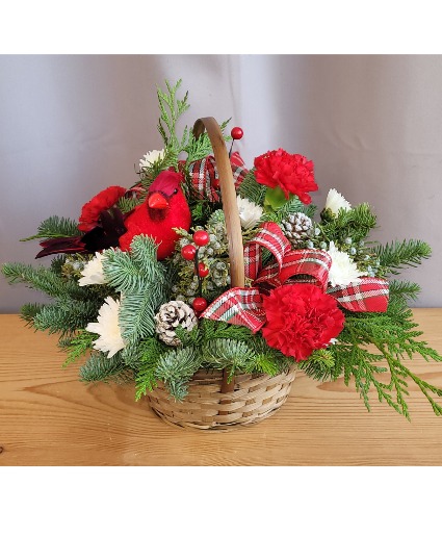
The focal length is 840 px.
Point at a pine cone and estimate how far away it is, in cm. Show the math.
Location: (174, 321)
Edge pixels: (161, 339), (185, 303)
Size in pixels = √((185 − 161)² + (339 − 303)²) = 43 px
Actual size ≈ 3.8 cm
Distance from the camera = focal length × actual size / size in pixels = 840 × 3.8 / 43 = 74.2 cm
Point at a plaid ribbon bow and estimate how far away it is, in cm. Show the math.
Location: (290, 273)
Edge pixels: (201, 314), (384, 279)
Size in pixels = √((384 − 201)² + (314 − 279)²) = 186 px
Actual size ≈ 17.3 cm
Distance from the camera = focal length × actual size / size in pixels = 840 × 17.3 / 186 = 78.1 cm
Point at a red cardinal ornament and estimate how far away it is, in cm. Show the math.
Location: (159, 214)
Edge pixels: (126, 250), (179, 174)
Size in pixels = √((179 − 126)² + (250 − 174)²) = 93 px
Actual size ≈ 8.7 cm
Distance from the camera = focal length × actual size / size in pixels = 840 × 8.7 / 93 = 78.6 cm
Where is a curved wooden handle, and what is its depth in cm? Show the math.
Location: (227, 199)
Edge pixels: (210, 118), (243, 284)
Size in pixels = √((243 − 210)² + (284 − 118)²) = 169 px
Actual size ≈ 14.6 cm
Distance from the camera = focal length × actual size / size in pixels = 840 × 14.6 / 169 = 72.6 cm
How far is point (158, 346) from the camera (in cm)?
76.0
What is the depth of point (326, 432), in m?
0.849
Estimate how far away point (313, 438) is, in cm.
84.0
